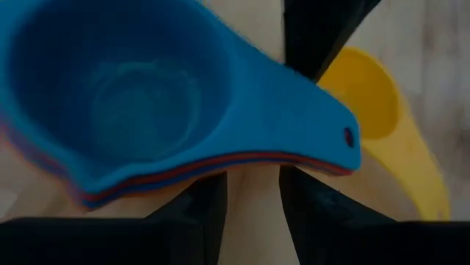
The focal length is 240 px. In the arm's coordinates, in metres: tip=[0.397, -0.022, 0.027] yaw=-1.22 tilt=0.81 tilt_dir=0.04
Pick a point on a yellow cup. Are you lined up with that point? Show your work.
Yellow cup: pixel (356, 79)
Going straight down, the gripper lands at: (258, 176)
Error right in the picture ≈ 0.081 m
Error up in the picture ≈ 0.076 m
Picture right, in the arm's axes = (cos(yaw), sin(yaw)) = (cos(-1.22), sin(-1.22)) = (0.344, -0.939)
Picture up, in the arm's axes = (-sin(yaw), cos(yaw)) = (0.939, 0.344)
Move = error right × picture right + error up × picture up = 0.081 × (0.344, -0.939) + 0.076 × (0.939, 0.344) = (0.099, -0.050) m
Goal = tip + move = (0.397, -0.022) + (0.099, -0.050) = (0.496, -0.072) m
Length of the move = √(0.099² + (-0.050)²) = 0.111 m
Lined up (within 0.02 m)? 0.111 ≥ 0.02, so no
